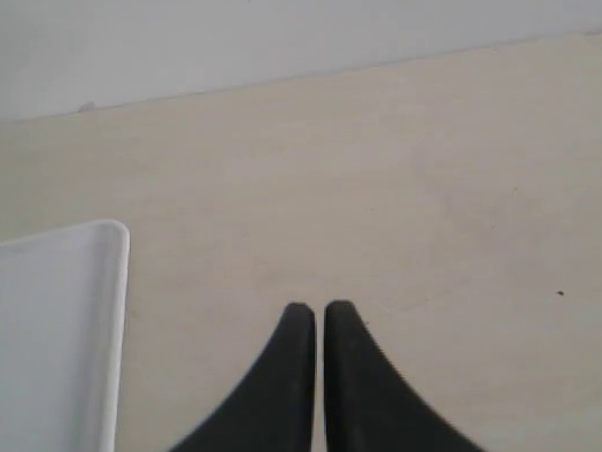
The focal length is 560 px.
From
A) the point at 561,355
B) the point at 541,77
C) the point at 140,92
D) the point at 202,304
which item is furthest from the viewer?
the point at 140,92

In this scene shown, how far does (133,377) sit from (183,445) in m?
0.305

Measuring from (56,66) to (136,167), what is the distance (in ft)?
0.604

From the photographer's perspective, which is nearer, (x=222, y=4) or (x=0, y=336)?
(x=0, y=336)

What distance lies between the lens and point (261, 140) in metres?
0.574

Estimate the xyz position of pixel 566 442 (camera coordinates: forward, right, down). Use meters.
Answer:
(0.280, 0.129, 0.104)

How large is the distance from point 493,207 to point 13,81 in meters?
0.547

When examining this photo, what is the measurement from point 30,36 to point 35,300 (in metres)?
0.341

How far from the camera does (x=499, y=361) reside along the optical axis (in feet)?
1.056

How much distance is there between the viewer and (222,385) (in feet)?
1.111

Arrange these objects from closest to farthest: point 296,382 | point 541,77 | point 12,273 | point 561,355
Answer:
point 296,382 < point 561,355 < point 12,273 < point 541,77

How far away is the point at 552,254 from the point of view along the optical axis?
1.254 feet

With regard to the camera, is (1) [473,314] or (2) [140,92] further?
(2) [140,92]

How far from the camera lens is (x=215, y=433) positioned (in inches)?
2.86

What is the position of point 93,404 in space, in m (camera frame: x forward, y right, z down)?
(0.344, -0.120, 0.103)

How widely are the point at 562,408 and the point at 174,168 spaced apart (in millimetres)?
395

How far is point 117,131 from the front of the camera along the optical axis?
0.639 meters

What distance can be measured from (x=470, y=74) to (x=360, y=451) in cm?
62.6

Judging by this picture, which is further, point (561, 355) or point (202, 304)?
point (202, 304)

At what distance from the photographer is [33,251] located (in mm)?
475

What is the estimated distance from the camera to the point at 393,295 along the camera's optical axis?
0.375 metres

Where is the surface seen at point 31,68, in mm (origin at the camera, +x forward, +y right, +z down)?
(646, -303, -178)

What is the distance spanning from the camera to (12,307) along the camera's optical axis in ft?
1.390
